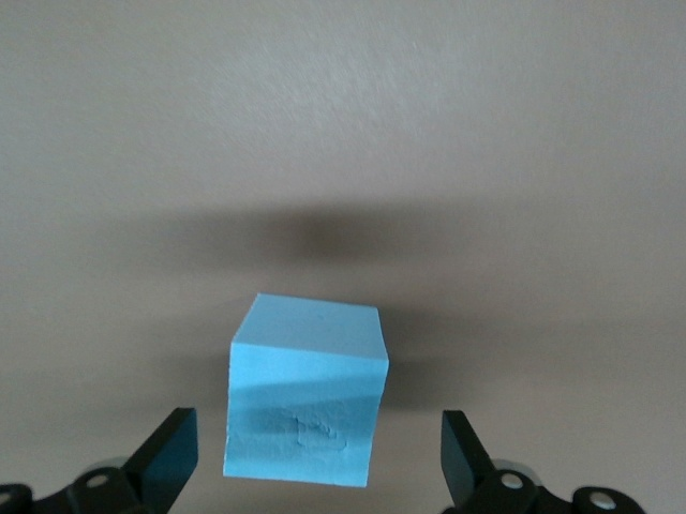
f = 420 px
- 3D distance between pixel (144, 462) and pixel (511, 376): 0.18 m
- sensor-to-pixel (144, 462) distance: 0.12 m
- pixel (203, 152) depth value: 0.19 m
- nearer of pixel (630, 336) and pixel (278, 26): pixel (278, 26)
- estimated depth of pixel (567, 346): 0.22 m
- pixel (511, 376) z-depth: 0.23 m
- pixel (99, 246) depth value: 0.20 m
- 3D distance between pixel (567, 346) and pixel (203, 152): 0.21 m
